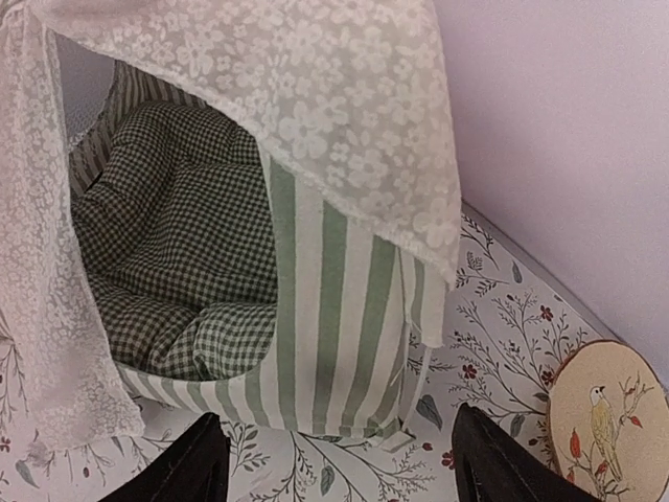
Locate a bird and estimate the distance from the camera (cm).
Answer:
(606, 419), 25.6 cm

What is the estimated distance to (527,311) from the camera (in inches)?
13.29

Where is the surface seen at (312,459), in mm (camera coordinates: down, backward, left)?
(155, -232, 18)

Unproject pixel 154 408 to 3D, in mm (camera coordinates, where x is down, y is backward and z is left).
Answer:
(124, -235, 142)

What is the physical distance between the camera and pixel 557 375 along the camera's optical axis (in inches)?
10.55

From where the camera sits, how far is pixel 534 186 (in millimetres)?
358

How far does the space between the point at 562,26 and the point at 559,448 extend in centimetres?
38.5

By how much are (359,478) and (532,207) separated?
33.8cm

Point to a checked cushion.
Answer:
(172, 241)

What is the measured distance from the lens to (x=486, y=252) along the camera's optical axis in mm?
378

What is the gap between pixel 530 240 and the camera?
39.5cm

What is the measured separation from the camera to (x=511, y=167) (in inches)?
14.51

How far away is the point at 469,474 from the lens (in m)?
0.083

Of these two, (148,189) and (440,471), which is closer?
(440,471)

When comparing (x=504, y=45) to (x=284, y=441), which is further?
(x=504, y=45)

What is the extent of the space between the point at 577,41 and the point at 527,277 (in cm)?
25.8

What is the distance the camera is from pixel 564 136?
0.301m

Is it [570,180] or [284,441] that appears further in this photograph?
[570,180]

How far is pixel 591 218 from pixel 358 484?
13.62 inches
